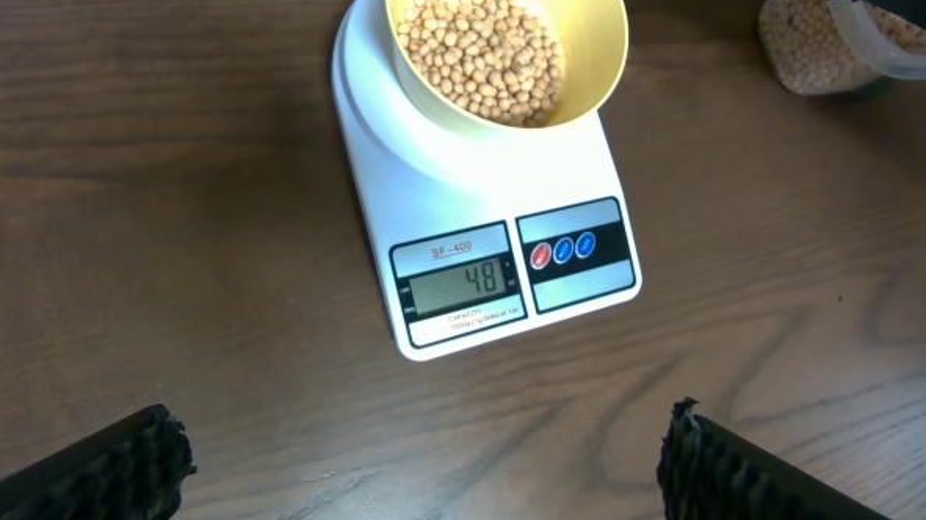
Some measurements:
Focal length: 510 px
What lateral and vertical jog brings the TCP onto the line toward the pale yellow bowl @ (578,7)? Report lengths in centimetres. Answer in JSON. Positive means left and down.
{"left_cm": -7.9, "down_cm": -7.7}
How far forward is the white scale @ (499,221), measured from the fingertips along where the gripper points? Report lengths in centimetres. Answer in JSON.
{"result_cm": 19.0}
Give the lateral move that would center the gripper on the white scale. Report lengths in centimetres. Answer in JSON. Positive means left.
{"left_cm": -3.9}
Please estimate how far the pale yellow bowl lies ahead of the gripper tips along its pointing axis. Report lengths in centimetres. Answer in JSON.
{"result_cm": 22.6}
